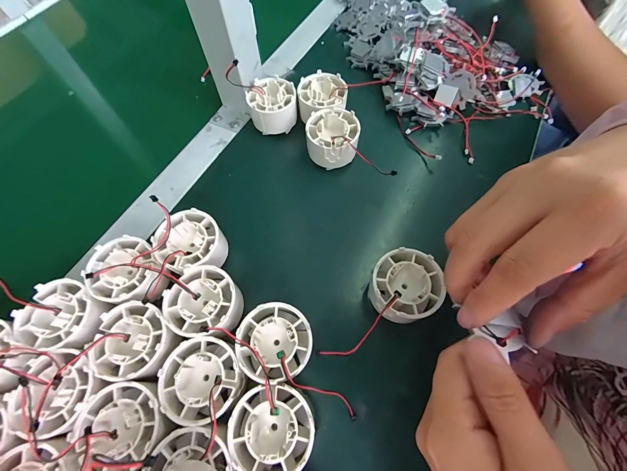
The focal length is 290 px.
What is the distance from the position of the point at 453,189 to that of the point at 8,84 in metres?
0.76

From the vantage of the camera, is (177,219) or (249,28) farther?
(249,28)

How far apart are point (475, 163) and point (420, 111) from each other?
0.271 feet

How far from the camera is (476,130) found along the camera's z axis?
1.037ft

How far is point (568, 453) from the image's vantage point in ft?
0.63

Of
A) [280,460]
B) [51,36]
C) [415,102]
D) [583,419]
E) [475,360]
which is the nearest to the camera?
[475,360]

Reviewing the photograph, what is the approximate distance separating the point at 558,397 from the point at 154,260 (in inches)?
13.04

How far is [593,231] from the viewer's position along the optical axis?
4.41 inches

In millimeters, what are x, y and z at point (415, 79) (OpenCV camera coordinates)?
(115, -177, 325)

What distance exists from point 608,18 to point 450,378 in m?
0.93

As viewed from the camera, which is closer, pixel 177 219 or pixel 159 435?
pixel 159 435

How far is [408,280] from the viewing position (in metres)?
0.22

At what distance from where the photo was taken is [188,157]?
12.46 inches

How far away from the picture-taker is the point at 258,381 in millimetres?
186

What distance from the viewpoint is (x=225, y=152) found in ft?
1.00

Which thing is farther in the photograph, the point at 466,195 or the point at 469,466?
the point at 466,195

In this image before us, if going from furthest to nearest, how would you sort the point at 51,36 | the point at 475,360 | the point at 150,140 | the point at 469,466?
the point at 150,140 > the point at 51,36 > the point at 475,360 > the point at 469,466

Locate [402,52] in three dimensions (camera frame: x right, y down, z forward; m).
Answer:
(0.101, -0.208, 0.326)

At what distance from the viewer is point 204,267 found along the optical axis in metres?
0.22

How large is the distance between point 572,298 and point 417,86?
27.1 cm

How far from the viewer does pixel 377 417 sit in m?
0.21

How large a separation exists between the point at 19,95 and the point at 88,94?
4.06 inches

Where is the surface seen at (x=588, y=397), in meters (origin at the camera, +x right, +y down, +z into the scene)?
(0.193, 0.114, 0.201)
